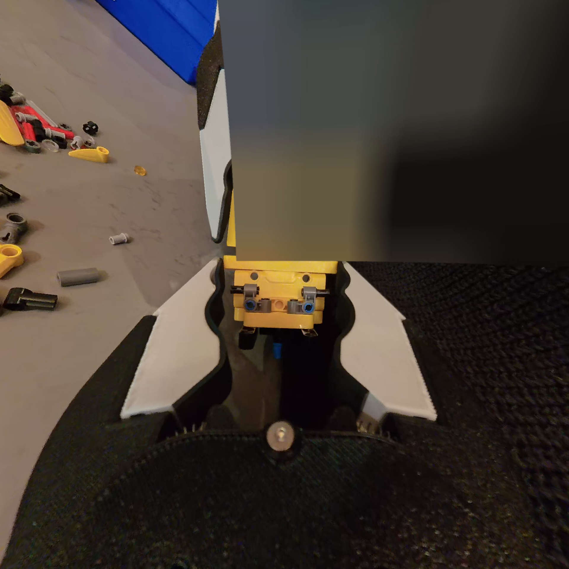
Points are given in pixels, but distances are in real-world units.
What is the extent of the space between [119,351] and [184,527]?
0.054 m

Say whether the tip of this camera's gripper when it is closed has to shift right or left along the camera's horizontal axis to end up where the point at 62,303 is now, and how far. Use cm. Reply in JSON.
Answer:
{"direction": "left", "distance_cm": 11.0}

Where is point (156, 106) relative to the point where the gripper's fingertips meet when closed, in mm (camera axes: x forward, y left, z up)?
(115, 143, 185)

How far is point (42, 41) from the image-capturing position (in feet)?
0.683

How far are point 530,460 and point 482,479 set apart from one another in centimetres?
6.8

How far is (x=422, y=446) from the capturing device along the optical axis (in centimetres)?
5.4

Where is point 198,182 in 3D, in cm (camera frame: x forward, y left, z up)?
(23.9, 8.7, 10.2)

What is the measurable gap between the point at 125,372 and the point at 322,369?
0.457ft

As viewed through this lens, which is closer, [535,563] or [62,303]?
[535,563]

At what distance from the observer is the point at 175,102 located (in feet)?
0.977

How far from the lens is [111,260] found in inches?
5.67

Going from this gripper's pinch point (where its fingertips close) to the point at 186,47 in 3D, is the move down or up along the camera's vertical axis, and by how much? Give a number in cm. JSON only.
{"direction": "up", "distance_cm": 30.3}

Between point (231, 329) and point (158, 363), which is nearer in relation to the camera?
point (158, 363)

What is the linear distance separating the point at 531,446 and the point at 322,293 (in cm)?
10.2

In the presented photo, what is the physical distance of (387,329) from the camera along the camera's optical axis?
0.279 feet

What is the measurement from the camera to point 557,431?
0.084 meters

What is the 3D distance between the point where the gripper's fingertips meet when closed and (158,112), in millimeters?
250

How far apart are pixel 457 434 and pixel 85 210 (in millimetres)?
209

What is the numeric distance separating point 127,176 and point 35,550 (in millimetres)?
212

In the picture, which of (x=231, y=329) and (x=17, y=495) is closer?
(x=17, y=495)

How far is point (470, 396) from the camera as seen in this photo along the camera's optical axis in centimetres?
6.4

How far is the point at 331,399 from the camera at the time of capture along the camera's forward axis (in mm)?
169

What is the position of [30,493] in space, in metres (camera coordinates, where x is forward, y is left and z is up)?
(0.081, 0.086, -0.071)

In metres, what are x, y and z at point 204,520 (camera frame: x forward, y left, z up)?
(0.041, 0.014, -0.040)

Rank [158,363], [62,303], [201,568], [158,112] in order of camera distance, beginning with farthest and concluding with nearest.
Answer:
[158,112], [62,303], [158,363], [201,568]

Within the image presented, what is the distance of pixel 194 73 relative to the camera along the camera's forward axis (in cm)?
34.4

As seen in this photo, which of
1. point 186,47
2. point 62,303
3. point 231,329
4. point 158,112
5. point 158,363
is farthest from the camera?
point 186,47
